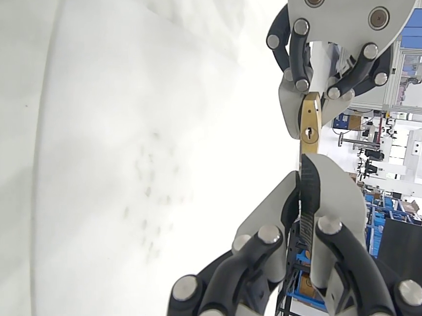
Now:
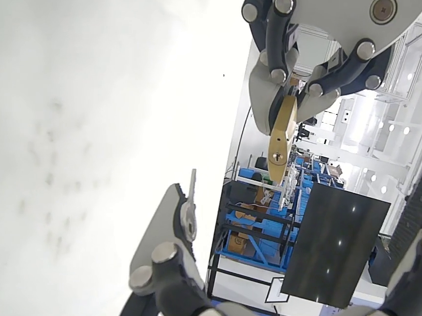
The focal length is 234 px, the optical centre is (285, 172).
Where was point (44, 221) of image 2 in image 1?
[141, 226]
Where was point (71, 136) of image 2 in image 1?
[165, 159]
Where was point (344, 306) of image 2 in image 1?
out of view
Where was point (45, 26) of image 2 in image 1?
[149, 77]
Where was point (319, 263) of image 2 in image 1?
hidden
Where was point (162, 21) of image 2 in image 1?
[231, 70]
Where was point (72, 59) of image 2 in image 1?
[167, 101]
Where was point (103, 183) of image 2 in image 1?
[186, 200]
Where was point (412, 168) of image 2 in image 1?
out of view
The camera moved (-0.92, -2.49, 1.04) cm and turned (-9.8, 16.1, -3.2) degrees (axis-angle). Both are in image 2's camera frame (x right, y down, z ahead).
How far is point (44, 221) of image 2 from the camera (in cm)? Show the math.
Same point in image 1: (141, 226)
Lens distortion: too large to triangulate
Depth ≈ 14.2 cm
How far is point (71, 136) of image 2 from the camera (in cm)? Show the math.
Same point in image 1: (165, 159)
Lens distortion: too large to triangulate
Depth ≈ 14.7 cm
